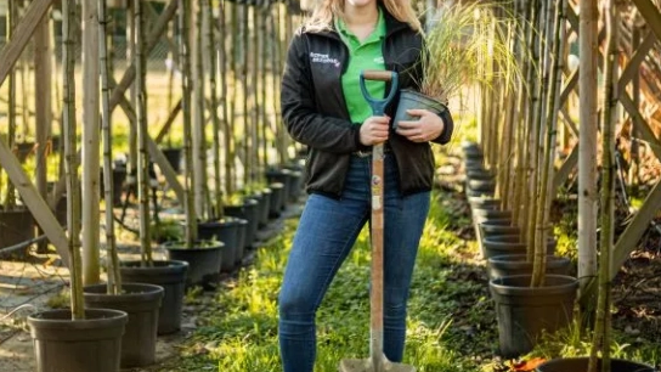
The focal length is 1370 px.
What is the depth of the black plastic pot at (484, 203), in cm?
1110.2
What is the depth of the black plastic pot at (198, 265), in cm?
903.9
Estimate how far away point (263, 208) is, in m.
12.828
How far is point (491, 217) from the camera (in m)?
10.227
